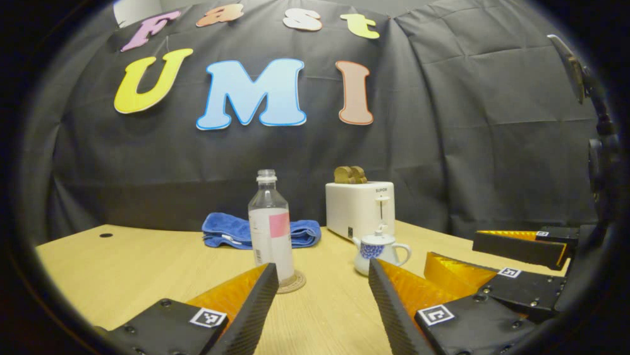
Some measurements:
Q: Looking at this photo, is the small white teapot @ 381,254 or the surface at 393,316 farther from where the picture was taken?
[A] the small white teapot @ 381,254
[B] the surface at 393,316
A: [A]
Q: depth from camera for the surface at 325,248
[A] 115 millimeters
[B] 236 millimeters
[C] 56 millimeters
[D] 482 millimeters
A: [D]
Q: Which is further off, the round coaster @ 294,284 or the surface at 430,135?
[A] the surface at 430,135
[B] the round coaster @ 294,284
A: [A]
Q: What's the camera's distance to the surface at 411,166?
[A] 194 millimeters
[B] 746 millimeters
[C] 476 millimeters
[D] 304 millimeters
A: [B]
Q: Is the surface at 293,278 more in the foreground than the surface at 208,66?
[A] No
[B] Yes
A: [B]
Q: Could you estimate how far the surface at 174,202 is from the camera?
[A] 1163 millimeters
[B] 570 millimeters
A: [B]
Q: how far the small white teapot @ 381,254 from the round coaster @ 294,284
[A] 344 millimeters
[B] 76 millimeters
[C] 161 millimeters
A: [C]
